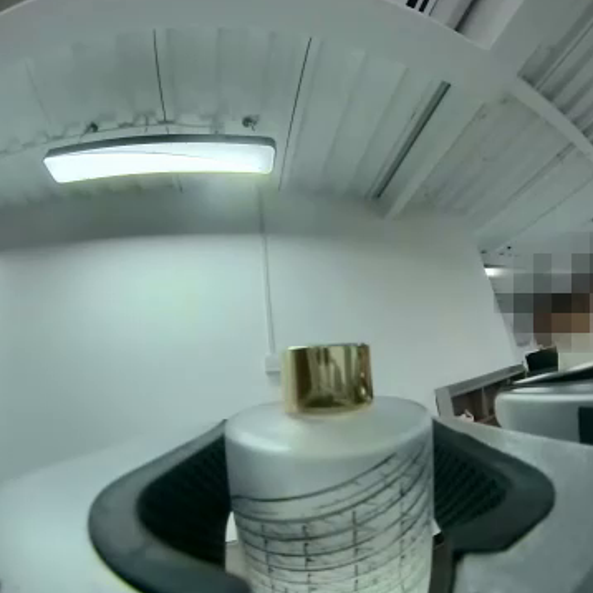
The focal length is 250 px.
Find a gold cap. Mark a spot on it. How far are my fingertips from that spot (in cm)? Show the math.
Where the fingertips would meet: pixel (348, 420), depth: about 11.0 cm
Gold cap: pixel (325, 378), depth: about 9.2 cm
Forward = object depth - fingertip depth = 9.2 - 11.0 = -1.8 cm
Right of the fingertips: about -1.0 cm
Down from the fingertips: about -2.6 cm
Straight-line distance = sqrt(forward^2 + right^2 + down^2) = sqrt((-1.8)^2 + (-1.0)^2 + (-2.6)^2) = 3.3 cm
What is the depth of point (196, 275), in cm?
130.2
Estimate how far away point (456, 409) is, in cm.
137.6
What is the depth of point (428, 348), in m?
1.611
